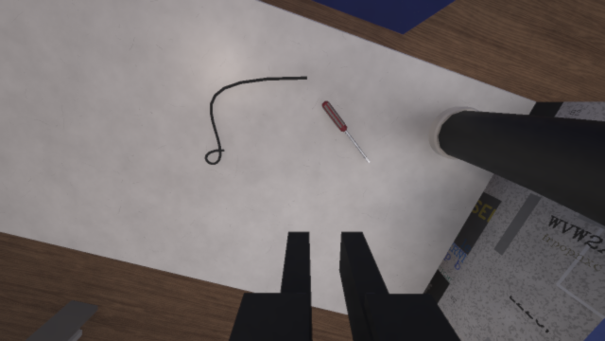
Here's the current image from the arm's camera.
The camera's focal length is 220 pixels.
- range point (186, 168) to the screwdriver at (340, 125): 29.2 cm
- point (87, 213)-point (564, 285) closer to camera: point (564, 285)
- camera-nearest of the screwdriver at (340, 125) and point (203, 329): the screwdriver at (340, 125)
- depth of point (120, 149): 40.5 cm
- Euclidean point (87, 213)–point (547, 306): 79.3 cm
